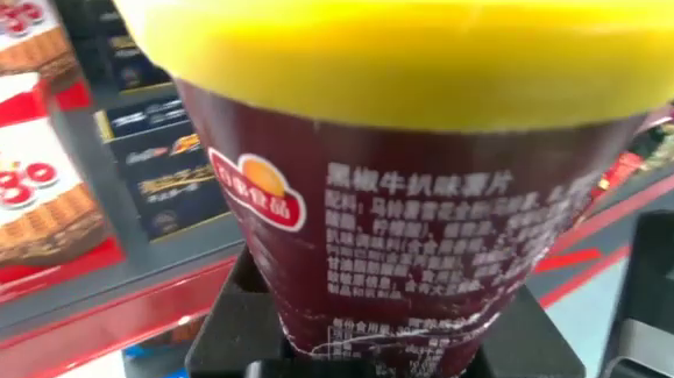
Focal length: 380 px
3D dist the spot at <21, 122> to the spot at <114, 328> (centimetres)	16.8
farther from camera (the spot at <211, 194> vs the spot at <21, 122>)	spot at <211, 194>
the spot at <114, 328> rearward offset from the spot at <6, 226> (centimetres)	5.7
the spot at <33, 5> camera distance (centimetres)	34.4
